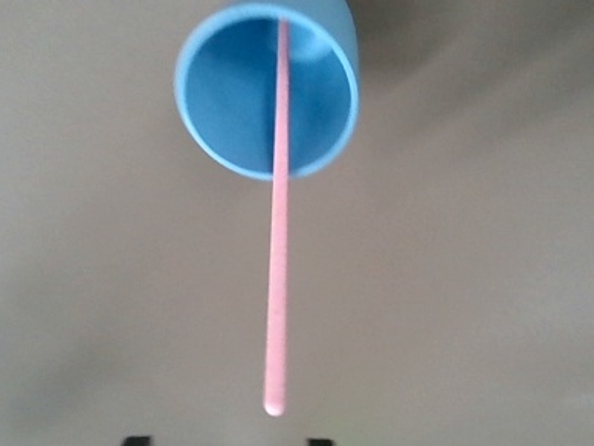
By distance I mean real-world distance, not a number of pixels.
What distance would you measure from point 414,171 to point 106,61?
20.8cm

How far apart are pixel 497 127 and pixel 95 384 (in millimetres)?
454

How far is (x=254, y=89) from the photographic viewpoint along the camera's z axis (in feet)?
1.071

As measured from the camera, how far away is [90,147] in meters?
0.412

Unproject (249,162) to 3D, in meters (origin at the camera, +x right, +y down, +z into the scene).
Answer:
(-0.023, -0.029, 0.285)

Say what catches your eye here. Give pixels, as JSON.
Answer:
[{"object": "chopstick", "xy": [278, 240]}, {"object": "cup", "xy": [267, 72]}]

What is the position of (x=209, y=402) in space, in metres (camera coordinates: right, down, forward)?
(-0.087, 0.179, 0.578)

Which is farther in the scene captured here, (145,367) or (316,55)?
(145,367)

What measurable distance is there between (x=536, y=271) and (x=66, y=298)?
387mm

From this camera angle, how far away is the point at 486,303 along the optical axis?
1.471ft

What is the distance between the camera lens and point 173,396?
22.89 inches

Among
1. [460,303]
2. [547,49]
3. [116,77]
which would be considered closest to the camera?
[547,49]

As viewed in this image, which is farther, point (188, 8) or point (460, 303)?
point (460, 303)

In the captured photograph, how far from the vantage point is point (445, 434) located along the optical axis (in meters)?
0.556

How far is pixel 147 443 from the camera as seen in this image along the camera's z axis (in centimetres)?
18.8

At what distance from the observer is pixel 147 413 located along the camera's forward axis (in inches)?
23.84

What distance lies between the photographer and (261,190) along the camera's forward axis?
1.361 ft
